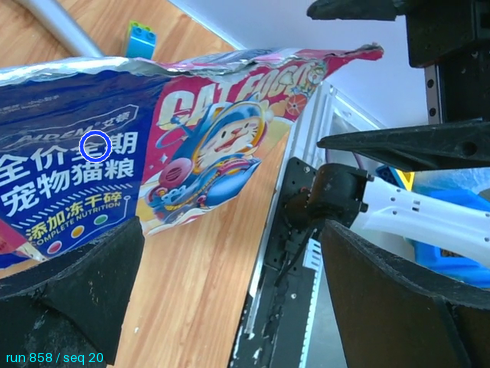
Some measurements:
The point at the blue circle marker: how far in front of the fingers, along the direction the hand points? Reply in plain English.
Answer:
About 66 mm, forward only.
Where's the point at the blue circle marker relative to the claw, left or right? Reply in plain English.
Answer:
Left, that's it.
